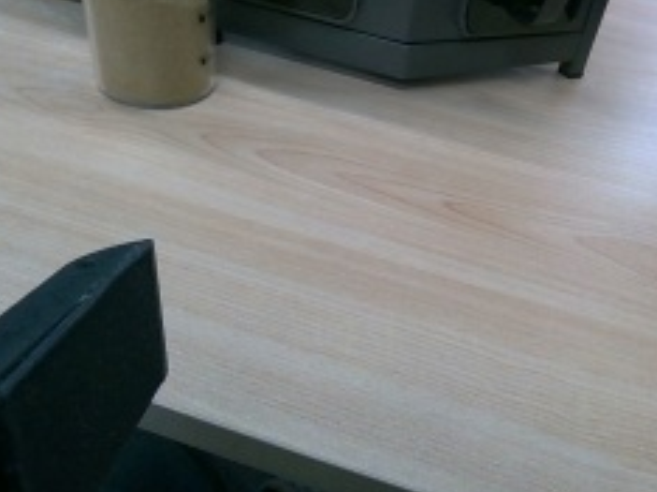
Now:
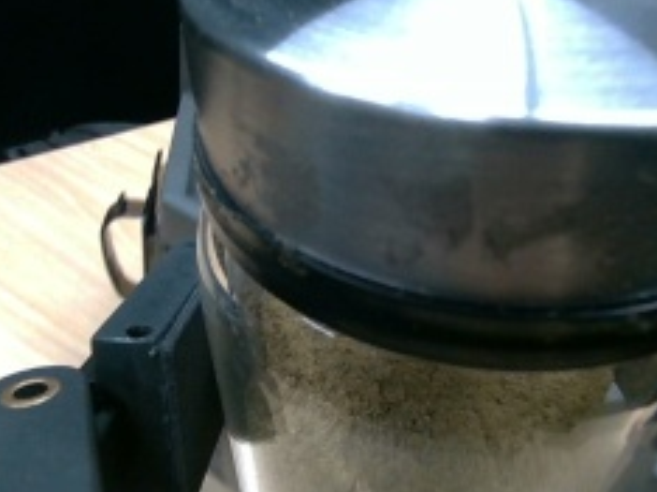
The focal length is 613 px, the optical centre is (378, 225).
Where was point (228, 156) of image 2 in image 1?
out of view
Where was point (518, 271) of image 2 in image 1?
out of view
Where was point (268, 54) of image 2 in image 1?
out of view
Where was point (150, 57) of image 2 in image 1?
out of view
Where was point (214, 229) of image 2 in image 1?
out of view
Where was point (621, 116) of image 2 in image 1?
out of view
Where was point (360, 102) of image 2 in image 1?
out of view
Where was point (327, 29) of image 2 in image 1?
out of view
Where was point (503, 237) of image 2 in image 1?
out of view
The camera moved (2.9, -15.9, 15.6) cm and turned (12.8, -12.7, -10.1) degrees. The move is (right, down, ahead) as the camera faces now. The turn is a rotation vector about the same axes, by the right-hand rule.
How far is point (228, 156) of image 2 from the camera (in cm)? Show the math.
Match in image 1: out of view, so can't triangulate
Depth by eye ≈ 5.8 cm
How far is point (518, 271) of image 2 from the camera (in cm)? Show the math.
Match in image 1: out of view, so can't triangulate
Depth by eye ≈ 5.3 cm
